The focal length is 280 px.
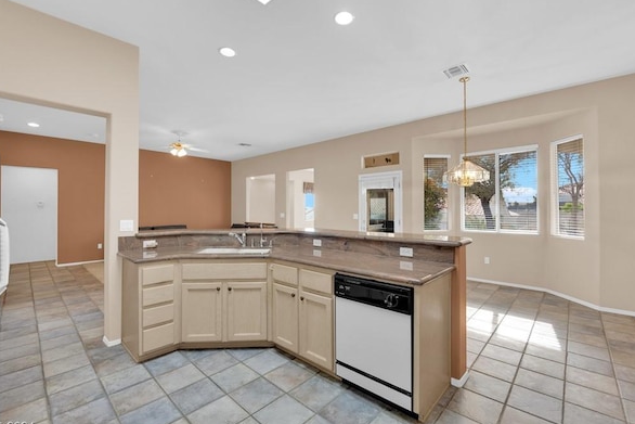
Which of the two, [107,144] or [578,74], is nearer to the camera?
[107,144]

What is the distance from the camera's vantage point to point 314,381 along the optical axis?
2.20 metres

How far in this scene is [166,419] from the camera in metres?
1.81

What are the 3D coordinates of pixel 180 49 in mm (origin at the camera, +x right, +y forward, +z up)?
(-1392, 2876, 1654)

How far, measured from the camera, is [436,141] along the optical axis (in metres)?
5.29

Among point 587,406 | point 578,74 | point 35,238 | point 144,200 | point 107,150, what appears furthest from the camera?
point 144,200

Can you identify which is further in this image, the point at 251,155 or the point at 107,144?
the point at 251,155

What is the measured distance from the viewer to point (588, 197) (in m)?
3.79

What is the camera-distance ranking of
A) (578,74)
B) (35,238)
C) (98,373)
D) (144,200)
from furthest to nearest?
1. (144,200)
2. (35,238)
3. (578,74)
4. (98,373)

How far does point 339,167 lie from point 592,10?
4.51m

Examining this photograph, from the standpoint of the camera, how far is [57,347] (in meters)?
2.71

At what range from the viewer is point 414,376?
1740mm

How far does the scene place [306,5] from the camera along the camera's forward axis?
7.38 ft

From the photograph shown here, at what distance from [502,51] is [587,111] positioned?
6.35ft

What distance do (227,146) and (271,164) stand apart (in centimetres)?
129

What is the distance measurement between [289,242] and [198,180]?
653 cm

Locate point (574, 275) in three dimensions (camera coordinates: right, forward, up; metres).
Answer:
(3.69, 4.03, -0.91)

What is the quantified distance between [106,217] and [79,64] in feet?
4.57

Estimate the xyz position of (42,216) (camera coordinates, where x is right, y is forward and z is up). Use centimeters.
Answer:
(-610, 636, -9)

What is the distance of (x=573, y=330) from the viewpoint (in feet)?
10.1

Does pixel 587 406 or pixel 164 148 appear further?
pixel 164 148

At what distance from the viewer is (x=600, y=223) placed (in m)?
3.62

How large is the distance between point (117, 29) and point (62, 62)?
0.55 meters
